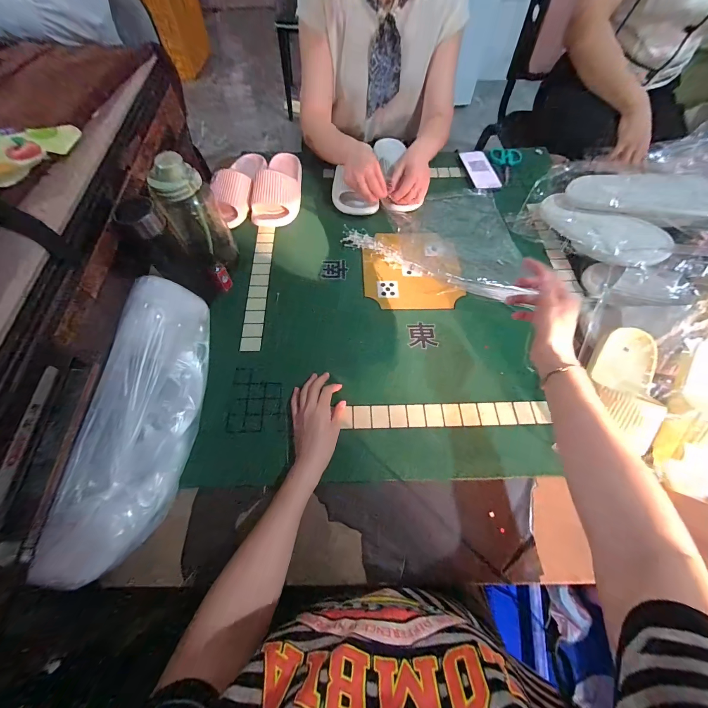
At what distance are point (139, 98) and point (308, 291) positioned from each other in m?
0.445

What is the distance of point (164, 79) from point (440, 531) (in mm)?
982

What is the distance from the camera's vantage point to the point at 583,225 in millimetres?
661

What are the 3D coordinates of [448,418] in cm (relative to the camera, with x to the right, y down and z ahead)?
(16.4, 11.2, 53.2)

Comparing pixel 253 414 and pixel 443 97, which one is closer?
pixel 253 414

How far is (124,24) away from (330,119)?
23.59 inches

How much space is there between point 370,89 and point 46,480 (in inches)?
41.86

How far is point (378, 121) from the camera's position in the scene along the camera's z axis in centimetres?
90.4

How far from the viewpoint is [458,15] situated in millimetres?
747

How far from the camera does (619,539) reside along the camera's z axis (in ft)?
0.978

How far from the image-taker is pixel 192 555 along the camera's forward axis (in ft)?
1.467

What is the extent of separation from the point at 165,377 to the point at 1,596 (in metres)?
0.277

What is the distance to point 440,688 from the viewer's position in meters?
0.231

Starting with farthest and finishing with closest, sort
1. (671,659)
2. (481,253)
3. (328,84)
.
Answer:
(328,84) > (481,253) > (671,659)

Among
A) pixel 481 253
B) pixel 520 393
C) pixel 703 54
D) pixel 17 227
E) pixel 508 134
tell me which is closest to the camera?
pixel 17 227

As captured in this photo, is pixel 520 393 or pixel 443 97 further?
pixel 443 97

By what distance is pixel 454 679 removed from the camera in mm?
234

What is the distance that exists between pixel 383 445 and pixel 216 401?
30.0 cm

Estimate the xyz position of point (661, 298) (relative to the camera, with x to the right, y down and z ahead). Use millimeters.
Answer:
(570, -103, 566)

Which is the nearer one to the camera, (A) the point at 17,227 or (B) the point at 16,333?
(B) the point at 16,333

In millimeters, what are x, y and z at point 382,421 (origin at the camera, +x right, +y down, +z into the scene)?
(49, 117, 531)

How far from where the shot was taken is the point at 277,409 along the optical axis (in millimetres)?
546

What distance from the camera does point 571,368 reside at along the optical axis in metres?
0.383
